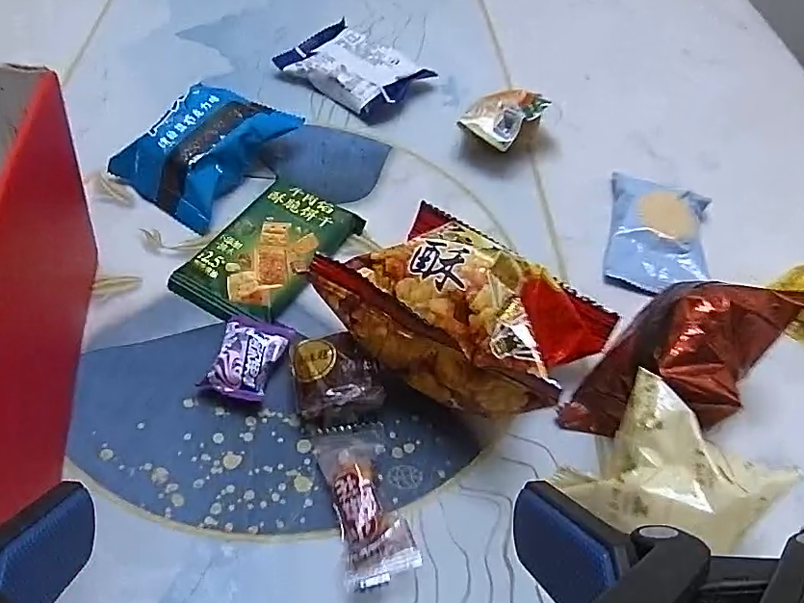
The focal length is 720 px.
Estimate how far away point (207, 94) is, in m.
0.363
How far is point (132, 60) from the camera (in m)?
0.447
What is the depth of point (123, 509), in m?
0.261
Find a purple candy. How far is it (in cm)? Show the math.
Position in the image: (246, 358)
Edge pixels: (219, 349), (272, 374)
Apparent size = √((272 - 219)² + (374 - 349)²) = 59 px
True size ≈ 2.4 cm
Depth = focal length · true size / apparent size = 720 · 2.4 / 59 = 29.3 cm
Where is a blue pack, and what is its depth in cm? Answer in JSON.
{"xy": [203, 149], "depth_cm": 34.7}
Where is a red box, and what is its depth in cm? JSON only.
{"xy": [6, 332], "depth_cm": 21.3}
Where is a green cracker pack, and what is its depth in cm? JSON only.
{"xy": [266, 252], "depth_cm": 32.7}
